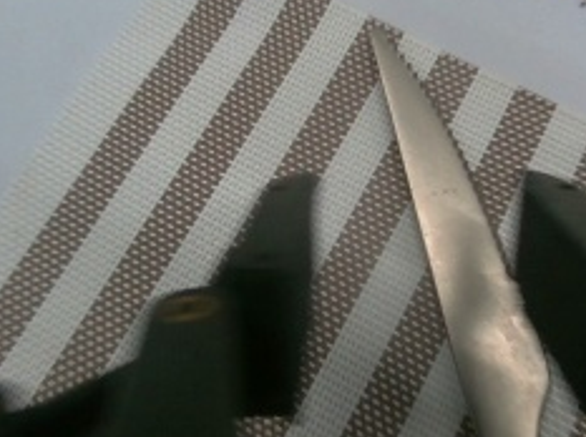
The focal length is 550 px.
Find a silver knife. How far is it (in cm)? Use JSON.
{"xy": [501, 367], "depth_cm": 9.8}
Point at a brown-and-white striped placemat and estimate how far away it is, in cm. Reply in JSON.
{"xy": [227, 101], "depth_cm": 14.7}
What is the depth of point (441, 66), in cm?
14.8
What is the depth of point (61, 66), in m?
0.151
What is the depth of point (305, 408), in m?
0.125
